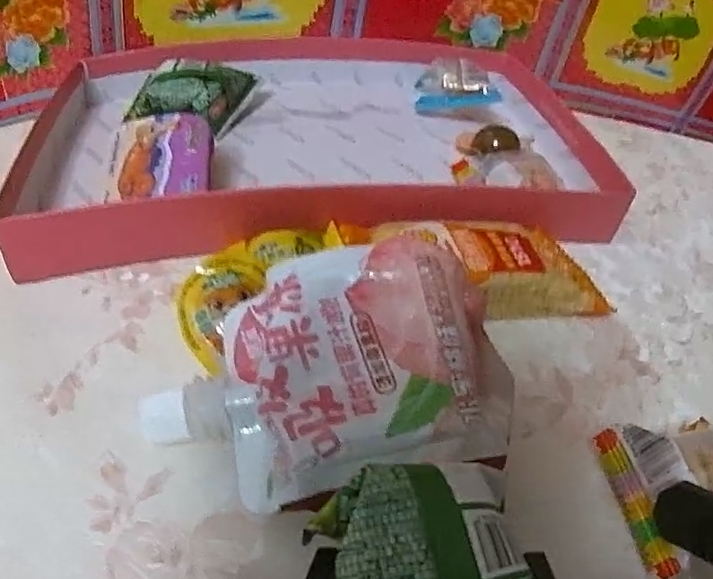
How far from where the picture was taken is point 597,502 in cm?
15.6

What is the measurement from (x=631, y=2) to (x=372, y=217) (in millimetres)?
286

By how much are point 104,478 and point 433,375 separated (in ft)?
0.335

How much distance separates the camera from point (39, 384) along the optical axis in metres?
0.168

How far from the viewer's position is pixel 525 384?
0.188 metres

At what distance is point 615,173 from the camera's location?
254 millimetres

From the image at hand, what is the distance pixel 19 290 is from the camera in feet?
0.652

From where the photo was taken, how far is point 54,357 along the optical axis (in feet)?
0.580

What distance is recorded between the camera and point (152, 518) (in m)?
0.139

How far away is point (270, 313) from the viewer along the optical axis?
15.5 cm

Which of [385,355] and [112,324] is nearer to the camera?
[385,355]

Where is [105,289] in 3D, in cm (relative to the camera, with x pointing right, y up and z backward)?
(-9.9, 0.5, -20.2)

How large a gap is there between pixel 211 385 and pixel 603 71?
0.373 m

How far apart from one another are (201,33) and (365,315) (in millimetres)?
256

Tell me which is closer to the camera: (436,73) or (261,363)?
(261,363)

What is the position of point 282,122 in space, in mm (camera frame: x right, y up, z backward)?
(-43, 96, -301)

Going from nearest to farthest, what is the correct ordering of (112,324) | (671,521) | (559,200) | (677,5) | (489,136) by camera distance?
1. (671,521)
2. (112,324)
3. (559,200)
4. (489,136)
5. (677,5)

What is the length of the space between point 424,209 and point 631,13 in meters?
0.270

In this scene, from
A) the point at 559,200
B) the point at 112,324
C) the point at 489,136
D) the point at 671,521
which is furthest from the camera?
the point at 489,136

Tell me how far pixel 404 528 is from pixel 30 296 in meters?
0.180

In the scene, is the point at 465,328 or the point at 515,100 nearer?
the point at 465,328

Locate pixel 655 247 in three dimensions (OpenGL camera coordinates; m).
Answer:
(0.159, 0.030, -0.268)

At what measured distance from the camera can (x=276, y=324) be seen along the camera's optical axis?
152 millimetres
